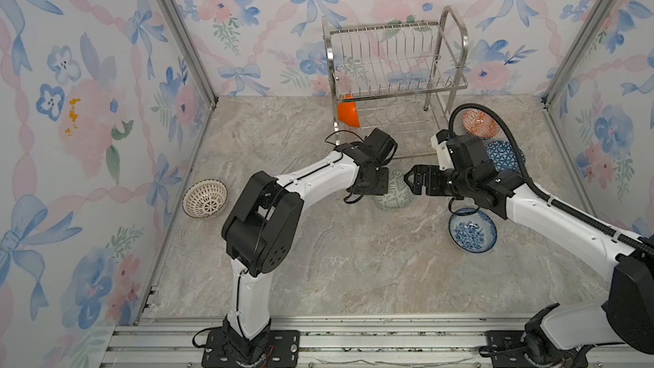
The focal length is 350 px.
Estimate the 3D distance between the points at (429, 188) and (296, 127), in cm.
55.2
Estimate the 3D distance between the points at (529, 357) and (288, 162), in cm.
75.7
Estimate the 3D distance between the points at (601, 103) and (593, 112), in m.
0.041
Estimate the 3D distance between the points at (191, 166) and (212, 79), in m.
0.301
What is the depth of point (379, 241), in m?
0.910
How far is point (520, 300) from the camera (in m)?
0.822
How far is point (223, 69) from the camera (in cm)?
116.9
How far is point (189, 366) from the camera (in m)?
0.738
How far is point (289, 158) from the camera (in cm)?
107.7
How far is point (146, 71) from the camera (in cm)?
90.3
